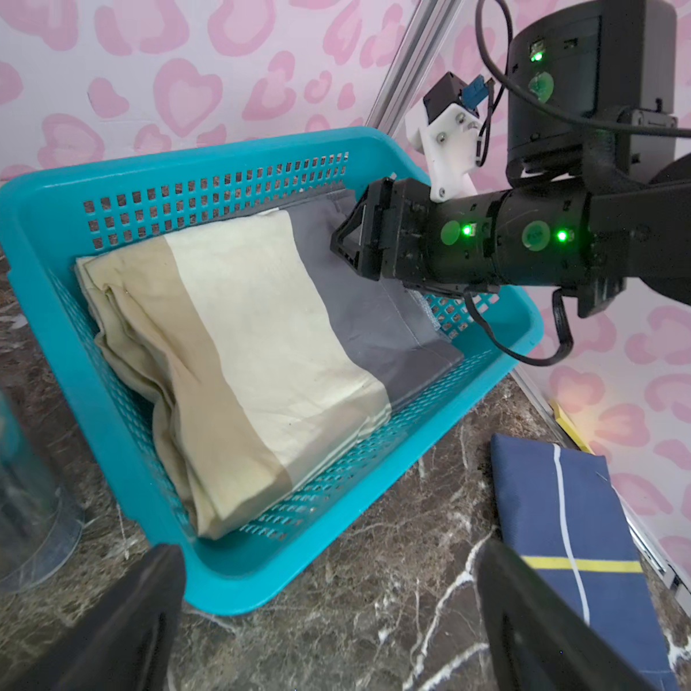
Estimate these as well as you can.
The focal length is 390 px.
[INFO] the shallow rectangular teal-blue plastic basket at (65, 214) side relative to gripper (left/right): left
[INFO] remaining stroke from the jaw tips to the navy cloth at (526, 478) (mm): 213
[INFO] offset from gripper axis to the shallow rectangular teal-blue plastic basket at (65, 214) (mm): 168 left, 46 up
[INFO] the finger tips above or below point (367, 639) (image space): above
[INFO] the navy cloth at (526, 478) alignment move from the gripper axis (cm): 18.4 right, 18.7 down
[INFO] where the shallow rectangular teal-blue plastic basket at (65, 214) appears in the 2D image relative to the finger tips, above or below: above
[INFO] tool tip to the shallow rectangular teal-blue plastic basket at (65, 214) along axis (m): 0.189
